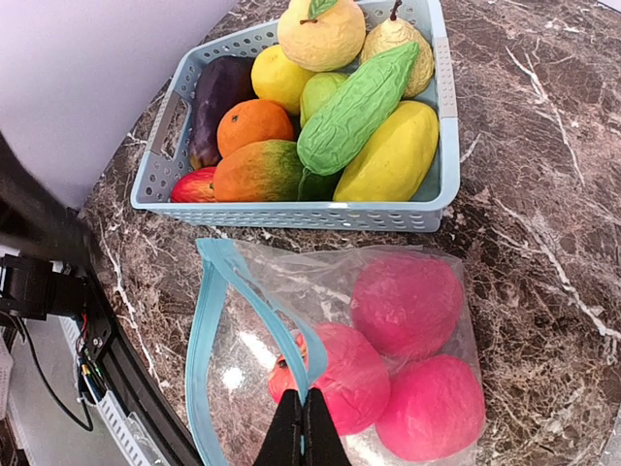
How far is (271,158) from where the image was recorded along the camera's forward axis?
0.247 meters

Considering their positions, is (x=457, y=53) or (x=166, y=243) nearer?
(x=457, y=53)

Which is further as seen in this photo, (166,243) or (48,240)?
(166,243)

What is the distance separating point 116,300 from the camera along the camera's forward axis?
1.302 feet

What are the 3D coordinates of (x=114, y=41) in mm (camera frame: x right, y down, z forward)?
(-306, -313, 420)

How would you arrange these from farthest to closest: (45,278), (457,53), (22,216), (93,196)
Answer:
(93,196)
(45,278)
(457,53)
(22,216)

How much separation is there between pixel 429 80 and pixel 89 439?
2.042 ft

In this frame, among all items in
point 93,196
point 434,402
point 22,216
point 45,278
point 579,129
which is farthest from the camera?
point 93,196

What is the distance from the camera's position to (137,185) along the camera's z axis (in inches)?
12.02

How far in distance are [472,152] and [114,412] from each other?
1.665 feet

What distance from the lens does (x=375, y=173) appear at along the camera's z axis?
232 mm

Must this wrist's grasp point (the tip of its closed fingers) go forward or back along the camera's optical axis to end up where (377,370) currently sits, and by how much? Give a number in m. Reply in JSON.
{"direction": "forward", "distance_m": 0.086}

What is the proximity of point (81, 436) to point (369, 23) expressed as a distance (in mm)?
650

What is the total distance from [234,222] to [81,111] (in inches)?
14.97

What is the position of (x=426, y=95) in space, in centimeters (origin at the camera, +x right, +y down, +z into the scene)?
(11.8, -13.0, 28.1)

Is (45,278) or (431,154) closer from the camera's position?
(431,154)

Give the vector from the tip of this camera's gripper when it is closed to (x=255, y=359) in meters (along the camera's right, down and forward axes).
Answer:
(-0.043, 0.064, 0.196)

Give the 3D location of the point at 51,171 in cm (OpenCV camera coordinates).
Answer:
(-44.1, -11.0, 46.7)

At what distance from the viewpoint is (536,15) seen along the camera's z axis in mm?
263

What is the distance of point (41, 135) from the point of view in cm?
41.8

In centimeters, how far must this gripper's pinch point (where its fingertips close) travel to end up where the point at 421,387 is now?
10.9

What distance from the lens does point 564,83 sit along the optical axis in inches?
9.29

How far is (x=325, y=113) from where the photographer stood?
222 millimetres

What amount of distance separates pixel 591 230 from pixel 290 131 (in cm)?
28.5

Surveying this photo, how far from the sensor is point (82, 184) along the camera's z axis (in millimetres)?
524

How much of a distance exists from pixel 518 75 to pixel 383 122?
17.4 centimetres

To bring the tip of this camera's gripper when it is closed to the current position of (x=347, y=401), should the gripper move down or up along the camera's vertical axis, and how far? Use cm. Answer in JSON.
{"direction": "down", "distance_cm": 3.9}
